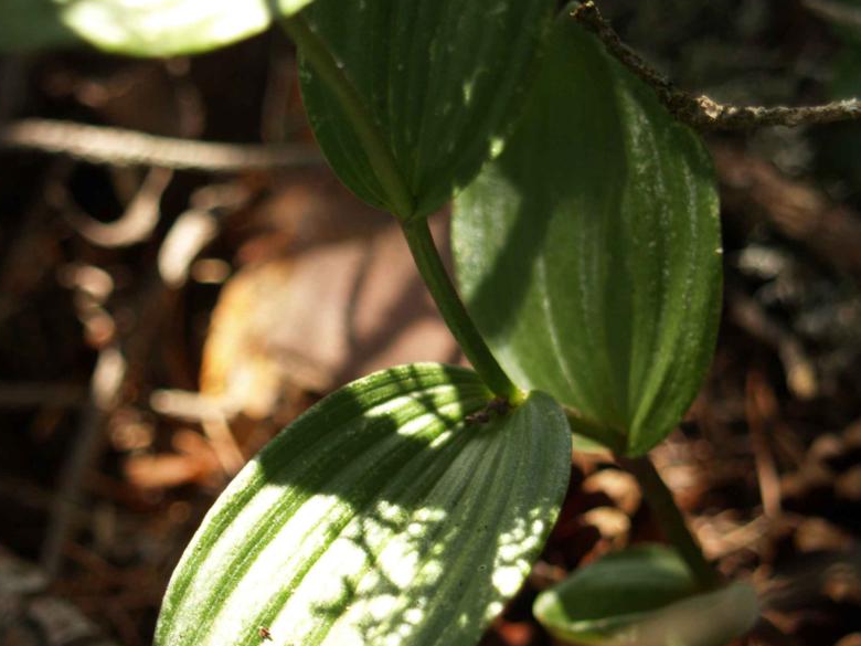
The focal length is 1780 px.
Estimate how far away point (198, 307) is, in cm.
42.6
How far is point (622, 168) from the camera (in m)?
0.263
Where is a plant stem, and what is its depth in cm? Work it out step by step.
Location: (456, 310)
Endpoints: (405, 221), (512, 404)
Apparent span = sqrt((512 - 405)^2 + (404 - 221)^2) = 212 px
Actual span: about 3.0 cm
Depth = focal length * actual span / apparent span = 1780 * 3.0 / 212 = 25.2 cm
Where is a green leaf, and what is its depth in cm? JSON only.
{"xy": [343, 588], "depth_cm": 23.6}
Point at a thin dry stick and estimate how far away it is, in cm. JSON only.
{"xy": [82, 150], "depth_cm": 41.1}
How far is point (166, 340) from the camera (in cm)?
41.7
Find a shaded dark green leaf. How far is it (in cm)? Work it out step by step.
Location: (596, 247)
Endpoints: (564, 18), (624, 451)
Apparent span = sqrt((624 - 564)^2 + (451 - 18)^2) = 437 px
Actual span: about 6.6 cm
Depth = focal length * actual span / apparent span = 1780 * 6.6 / 437 = 26.9 cm
